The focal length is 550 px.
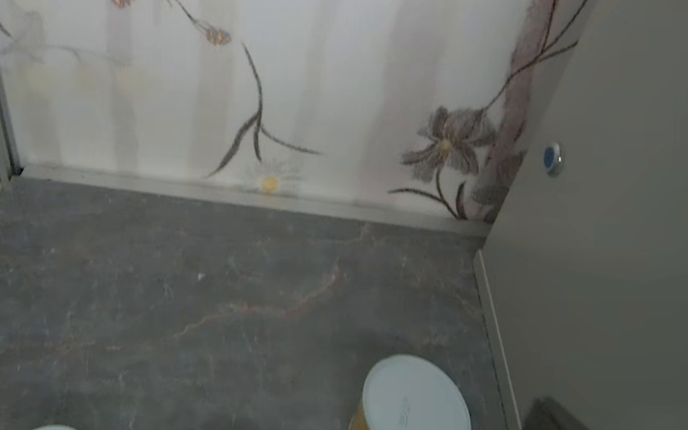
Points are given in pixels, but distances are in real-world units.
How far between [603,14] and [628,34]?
0.128 ft

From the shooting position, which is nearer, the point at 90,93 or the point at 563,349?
the point at 563,349

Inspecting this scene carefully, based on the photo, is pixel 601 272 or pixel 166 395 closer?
pixel 601 272

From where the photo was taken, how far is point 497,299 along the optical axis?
0.558 m

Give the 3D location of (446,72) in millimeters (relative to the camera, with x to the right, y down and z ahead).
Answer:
(100, -137, 567)

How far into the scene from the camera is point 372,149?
0.625 m

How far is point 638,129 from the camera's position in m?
0.368

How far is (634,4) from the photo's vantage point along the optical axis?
377 mm

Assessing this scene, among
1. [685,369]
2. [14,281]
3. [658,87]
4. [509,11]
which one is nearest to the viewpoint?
[685,369]

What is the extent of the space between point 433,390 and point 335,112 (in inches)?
10.58

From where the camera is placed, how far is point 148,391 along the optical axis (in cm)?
45.6

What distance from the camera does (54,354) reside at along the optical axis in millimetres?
455

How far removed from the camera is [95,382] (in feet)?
1.476

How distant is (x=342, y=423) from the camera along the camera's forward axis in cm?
48.2

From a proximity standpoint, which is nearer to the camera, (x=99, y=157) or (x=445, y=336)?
(x=445, y=336)

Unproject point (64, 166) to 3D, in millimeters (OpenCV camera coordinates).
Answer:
(-332, -52, 607)

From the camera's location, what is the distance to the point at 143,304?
1.650 feet

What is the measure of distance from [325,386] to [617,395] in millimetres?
212

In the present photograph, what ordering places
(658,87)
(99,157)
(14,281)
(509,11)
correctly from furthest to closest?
(99,157)
(509,11)
(14,281)
(658,87)

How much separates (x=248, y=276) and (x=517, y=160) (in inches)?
12.57

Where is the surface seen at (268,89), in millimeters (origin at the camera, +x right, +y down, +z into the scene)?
(-80, -125, 564)

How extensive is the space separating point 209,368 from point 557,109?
1.141 ft

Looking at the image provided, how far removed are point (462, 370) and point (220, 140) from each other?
12.38 inches
